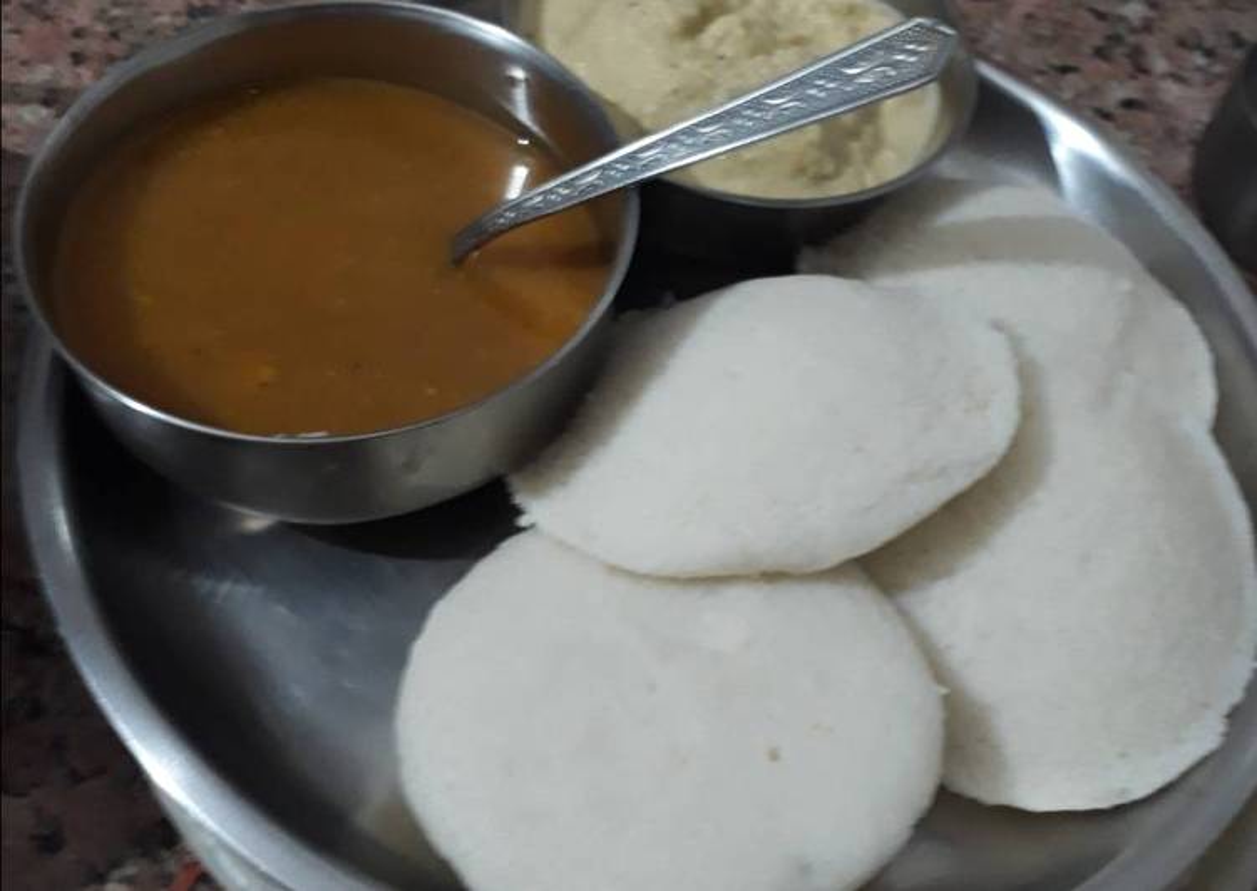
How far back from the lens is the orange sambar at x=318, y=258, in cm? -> 32.7 cm.
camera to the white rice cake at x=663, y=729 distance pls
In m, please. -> 0.300 m.
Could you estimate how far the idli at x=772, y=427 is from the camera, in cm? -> 31.6 cm.
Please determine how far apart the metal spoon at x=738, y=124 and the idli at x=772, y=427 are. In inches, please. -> 2.0 in.
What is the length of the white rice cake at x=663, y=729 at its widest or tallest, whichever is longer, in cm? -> 7.8 cm.
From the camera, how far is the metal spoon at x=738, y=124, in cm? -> 33.1 cm.
